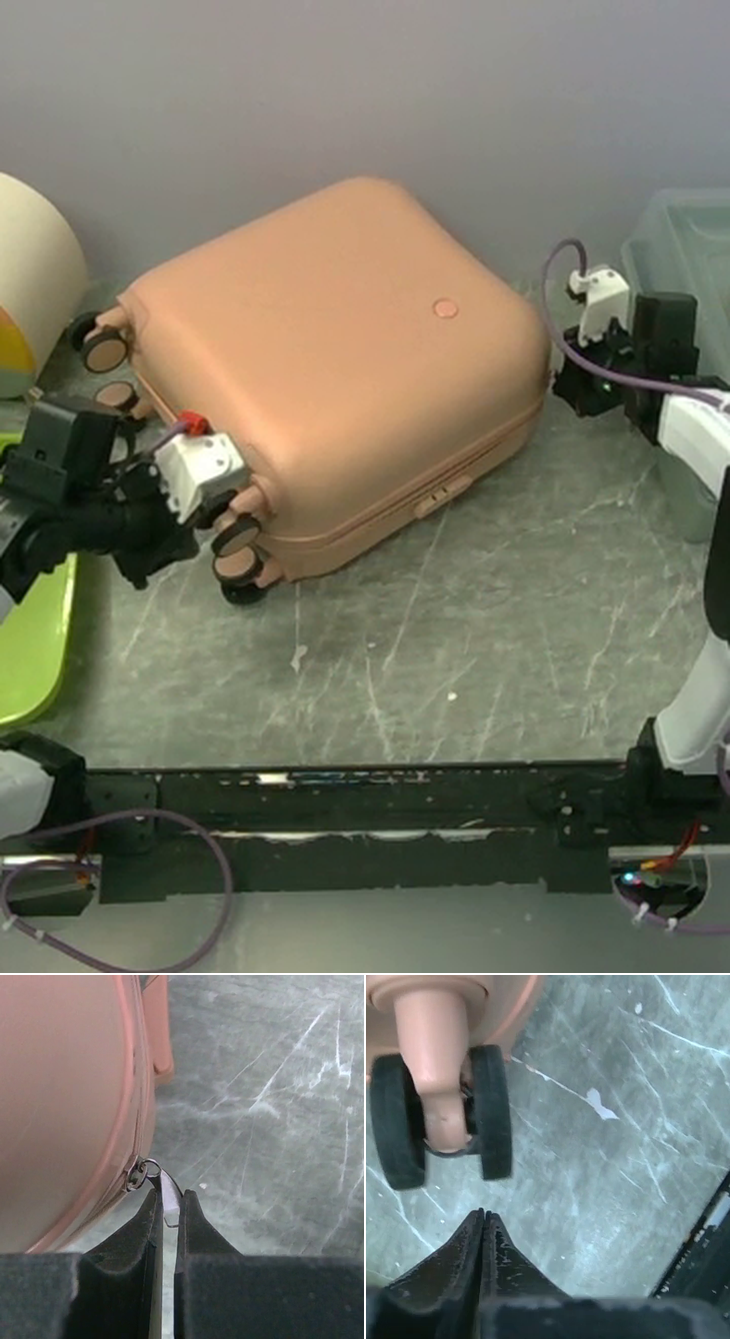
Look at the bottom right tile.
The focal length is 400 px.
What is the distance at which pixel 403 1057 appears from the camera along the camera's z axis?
13.1 centimetres

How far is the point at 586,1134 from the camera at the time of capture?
34.0cm

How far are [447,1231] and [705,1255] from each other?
293mm

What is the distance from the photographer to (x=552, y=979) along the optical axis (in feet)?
1.086

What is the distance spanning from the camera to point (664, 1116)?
0.344 metres

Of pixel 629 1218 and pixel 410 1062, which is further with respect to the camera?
pixel 629 1218

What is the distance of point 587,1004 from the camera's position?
0.334 metres

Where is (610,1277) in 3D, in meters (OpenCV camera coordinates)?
(0.053, 0.104, 0.348)

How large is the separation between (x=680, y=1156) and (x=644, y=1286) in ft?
0.379

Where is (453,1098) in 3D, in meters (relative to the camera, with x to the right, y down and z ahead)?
(-0.033, -0.020, 0.137)

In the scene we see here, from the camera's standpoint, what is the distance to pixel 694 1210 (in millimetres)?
351

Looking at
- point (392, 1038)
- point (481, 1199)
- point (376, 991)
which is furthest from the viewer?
point (481, 1199)

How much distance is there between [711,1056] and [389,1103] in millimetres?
289

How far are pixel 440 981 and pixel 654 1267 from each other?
0.298 m

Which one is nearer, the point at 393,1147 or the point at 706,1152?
the point at 393,1147

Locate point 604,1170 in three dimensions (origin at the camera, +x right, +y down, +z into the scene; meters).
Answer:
(0.046, 0.011, 0.342)

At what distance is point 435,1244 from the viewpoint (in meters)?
0.103

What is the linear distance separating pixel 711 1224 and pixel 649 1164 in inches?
2.91

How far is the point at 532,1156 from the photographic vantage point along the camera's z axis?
33.7 cm

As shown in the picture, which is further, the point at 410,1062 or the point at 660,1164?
the point at 660,1164

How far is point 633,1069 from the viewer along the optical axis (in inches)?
13.40

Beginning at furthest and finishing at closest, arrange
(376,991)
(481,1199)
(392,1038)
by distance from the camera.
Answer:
(481,1199) > (392,1038) > (376,991)

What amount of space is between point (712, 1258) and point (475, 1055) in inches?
11.53
